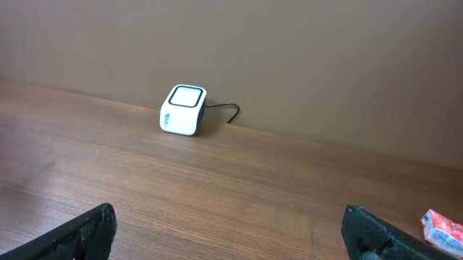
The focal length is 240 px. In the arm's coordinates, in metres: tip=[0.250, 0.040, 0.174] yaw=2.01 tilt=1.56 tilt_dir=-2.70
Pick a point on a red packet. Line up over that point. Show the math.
Red packet: pixel (443, 230)
Going straight down, the gripper lands: below the picture
Offset right in the picture ≈ 0.317 m
Offset up in the picture ≈ 0.165 m
Picture right, in the arm's axes = (cos(yaw), sin(yaw)) = (cos(2.01), sin(2.01)) = (-0.425, 0.905)
Picture up, in the arm's axes = (-sin(yaw), cos(yaw)) = (-0.905, -0.425)
Move = offset right × picture right + offset up × picture up = 0.317 × (-0.425, 0.905) + 0.165 × (-0.905, -0.425) = (-0.284, 0.217) m
Target = tip + move = (0.250, 0.040) + (-0.284, 0.217) = (-0.034, 0.257) m
Length of the move = √((-0.284)² + 0.217²) = 0.357 m
Already lined up (within 0.02 m)? 0.357 ≥ 0.02, so no
